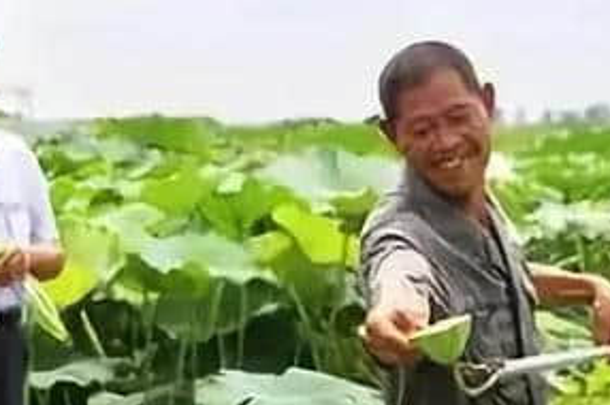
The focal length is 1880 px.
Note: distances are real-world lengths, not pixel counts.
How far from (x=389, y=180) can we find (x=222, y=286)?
42.9 inches

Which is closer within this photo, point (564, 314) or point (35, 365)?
point (35, 365)

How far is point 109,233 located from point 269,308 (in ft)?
1.69

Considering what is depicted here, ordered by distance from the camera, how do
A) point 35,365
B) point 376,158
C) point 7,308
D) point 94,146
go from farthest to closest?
1. point 94,146
2. point 376,158
3. point 35,365
4. point 7,308

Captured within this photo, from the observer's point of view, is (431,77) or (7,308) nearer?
(431,77)

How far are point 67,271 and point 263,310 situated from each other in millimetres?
927

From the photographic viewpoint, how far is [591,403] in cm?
374

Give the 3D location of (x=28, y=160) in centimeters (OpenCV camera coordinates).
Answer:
(-36, -5, 250)

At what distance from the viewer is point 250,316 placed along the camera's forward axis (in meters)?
4.14

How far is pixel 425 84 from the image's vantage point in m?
1.51

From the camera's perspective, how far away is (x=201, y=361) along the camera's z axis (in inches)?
169

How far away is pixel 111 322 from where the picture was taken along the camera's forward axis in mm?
4221

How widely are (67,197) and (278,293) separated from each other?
1.28 m

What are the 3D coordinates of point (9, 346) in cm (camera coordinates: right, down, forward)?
(-38, 19, 245)

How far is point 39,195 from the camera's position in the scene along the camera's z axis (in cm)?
250

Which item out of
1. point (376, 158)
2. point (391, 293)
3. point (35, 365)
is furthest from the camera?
point (376, 158)

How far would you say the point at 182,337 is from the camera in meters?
3.97

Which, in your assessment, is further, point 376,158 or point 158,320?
point 376,158

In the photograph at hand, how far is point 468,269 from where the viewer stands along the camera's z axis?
1598 mm

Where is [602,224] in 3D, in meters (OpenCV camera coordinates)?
(0.90, 0.07, 5.67)

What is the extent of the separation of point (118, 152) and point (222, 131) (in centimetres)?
702

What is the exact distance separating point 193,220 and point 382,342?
3.22 meters

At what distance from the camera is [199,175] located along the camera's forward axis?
4.70m
